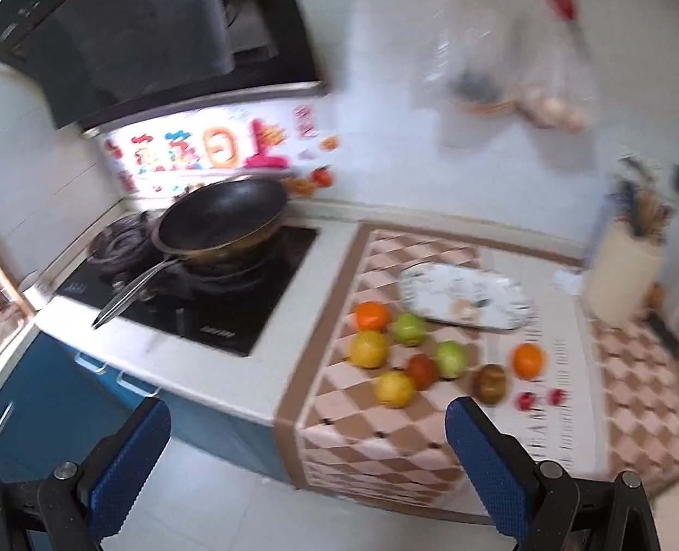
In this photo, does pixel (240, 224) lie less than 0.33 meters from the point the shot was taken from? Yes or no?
no
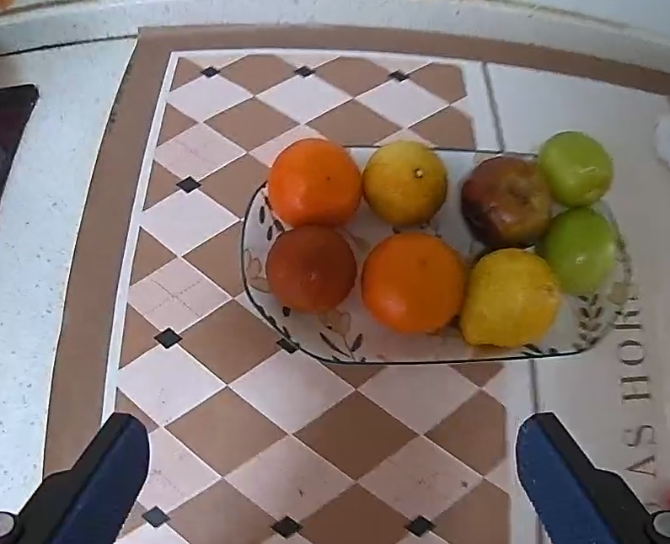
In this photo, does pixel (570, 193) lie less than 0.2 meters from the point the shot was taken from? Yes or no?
no
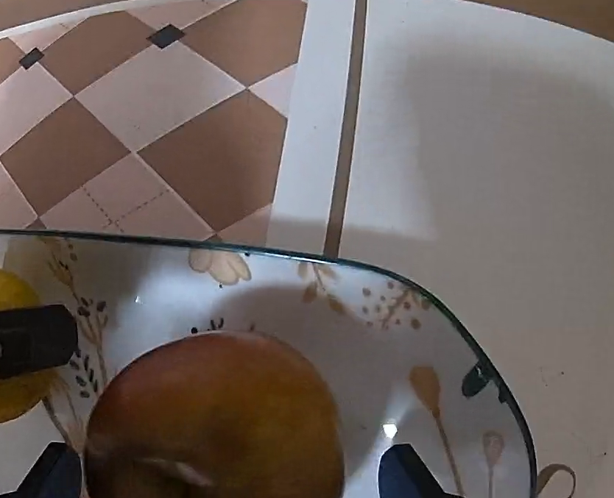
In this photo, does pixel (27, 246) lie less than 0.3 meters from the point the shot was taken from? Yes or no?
yes
